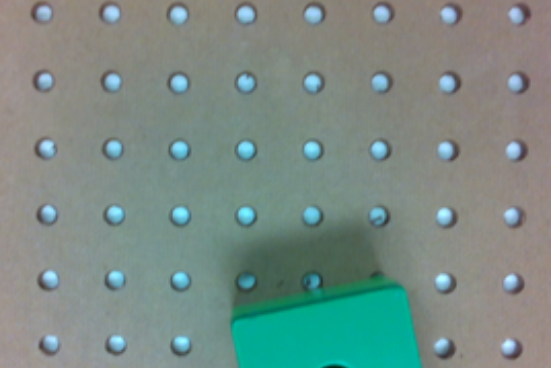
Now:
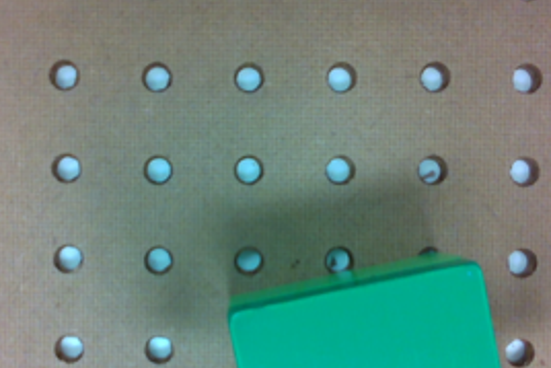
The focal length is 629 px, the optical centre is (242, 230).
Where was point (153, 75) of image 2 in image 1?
[176, 147]
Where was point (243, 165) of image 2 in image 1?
[242, 212]
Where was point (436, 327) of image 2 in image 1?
[374, 332]
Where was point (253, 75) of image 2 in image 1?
[249, 147]
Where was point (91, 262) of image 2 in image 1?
[131, 282]
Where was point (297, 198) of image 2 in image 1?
[281, 236]
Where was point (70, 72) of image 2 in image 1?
[117, 146]
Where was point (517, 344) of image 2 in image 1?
[443, 341]
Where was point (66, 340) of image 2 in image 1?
[113, 338]
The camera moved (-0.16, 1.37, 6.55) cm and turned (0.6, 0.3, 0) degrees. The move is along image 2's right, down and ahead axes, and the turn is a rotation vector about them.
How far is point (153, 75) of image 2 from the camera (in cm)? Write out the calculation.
Same point in image 1: (176, 147)
Lens distortion: small
Without the rotation = (176, 147) rotated by (-0.6, -0.3, 0) degrees = (173, 154)
Parallax in y = 154 − 75 = 79 px
Pixels from centre = 154 − 230 = -76 px
Depth = (focal length × move down − pixels from centre × move ahead) ÷ parallax = (629 × 1.37 − (-76) × 6.55) ÷ 79 = (861.73 − (-497.8)) ÷ 79 = 1359.53 ÷ 79 = 17.2 cm
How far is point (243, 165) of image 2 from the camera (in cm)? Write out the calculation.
Same point in image 1: (242, 212)
Lens distortion: small
Without the rotation = (242, 212) rotated by (-0.6, -0.3, 0) degrees = (239, 219)
Parallax in y = 219 − 165 = 54 px
Pixels from centre = 219 − 230 = -11 px
Depth = (focal length × move down − pixels from centre × move ahead) ÷ parallax = (629 × 1.37 − (-11) × 6.55) ÷ 54 = (861.73 − (-72.05)) ÷ 54 = 933.78 ÷ 54 = 17.3 cm
